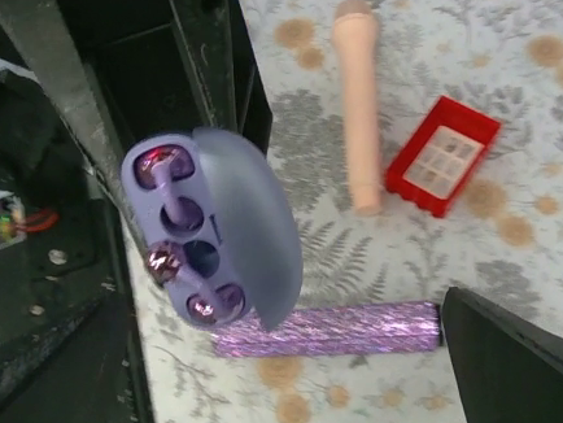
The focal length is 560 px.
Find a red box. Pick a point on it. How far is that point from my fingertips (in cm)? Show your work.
Where the fingertips would meet: at (285, 302), depth ≈ 14.9 cm
Red box: at (437, 161), depth ≈ 53.2 cm
Ahead = object depth - fingertip depth = 53.2 - 14.9 = 38.3 cm
Right of the fingertips ≈ 14.3 cm
Down from the fingertips ≈ -8.6 cm
Total distance = √(ahead² + right² + down²) = √(38.3² + 14.3² + (-8.6)²) = 41.8 cm
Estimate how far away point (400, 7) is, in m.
0.617
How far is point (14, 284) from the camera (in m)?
0.547
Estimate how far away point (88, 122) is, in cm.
18.2
